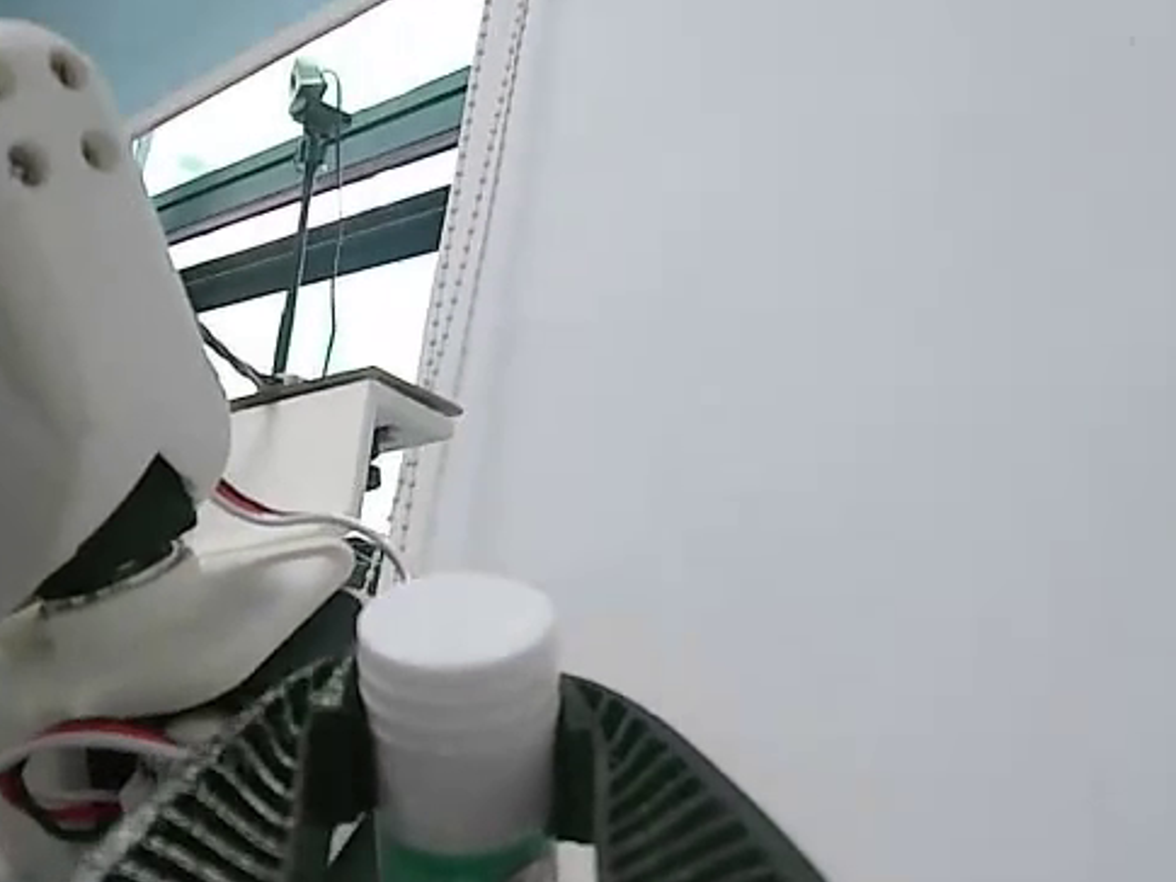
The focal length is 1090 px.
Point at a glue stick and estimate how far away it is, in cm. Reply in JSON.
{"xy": [459, 854], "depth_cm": 11.6}
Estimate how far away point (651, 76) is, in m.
0.688
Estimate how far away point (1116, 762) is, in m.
0.413
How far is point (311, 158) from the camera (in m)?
1.070
